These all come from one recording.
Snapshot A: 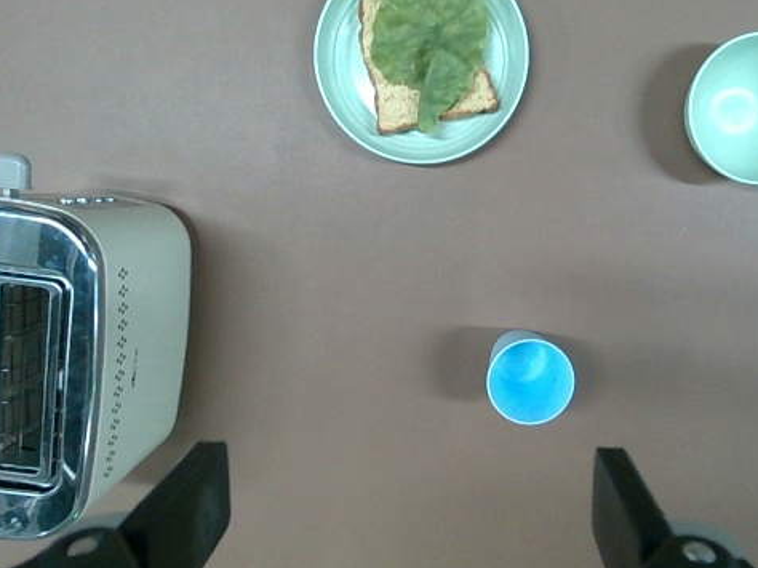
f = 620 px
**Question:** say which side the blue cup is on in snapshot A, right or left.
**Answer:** right

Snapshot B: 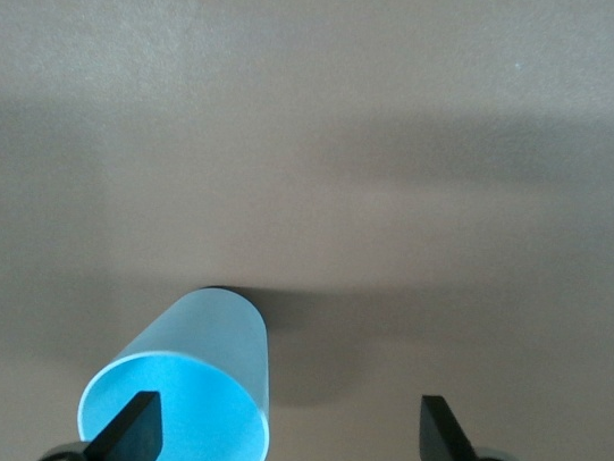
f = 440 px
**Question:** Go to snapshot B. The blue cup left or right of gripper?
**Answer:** left

